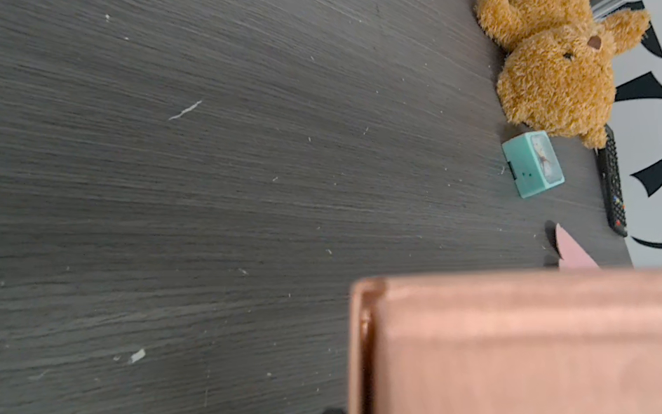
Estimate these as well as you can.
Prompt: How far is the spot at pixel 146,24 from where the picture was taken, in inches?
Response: Looks like 10.0 in.

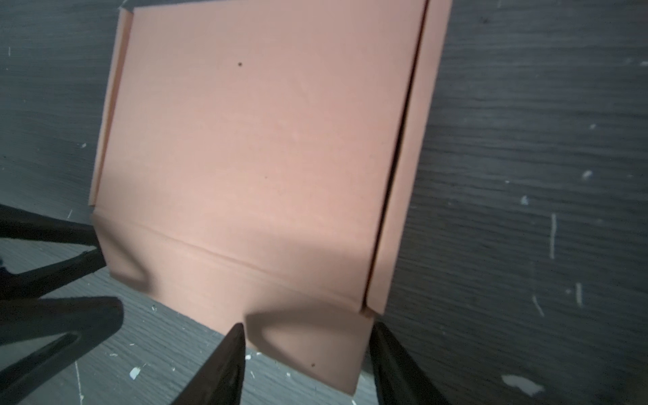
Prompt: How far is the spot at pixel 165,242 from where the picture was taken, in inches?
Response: Looks like 4.2 in.

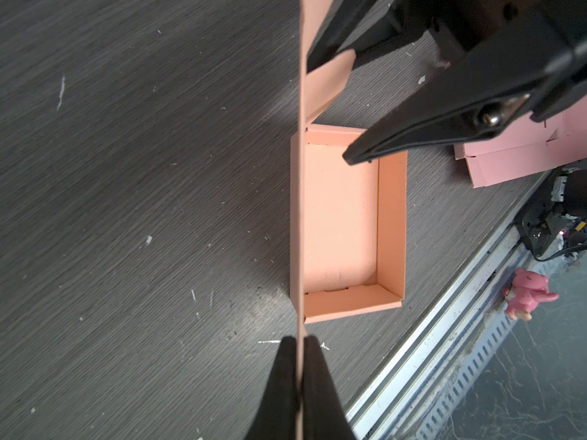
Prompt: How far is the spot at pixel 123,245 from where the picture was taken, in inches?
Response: Looks like 8.1 in.

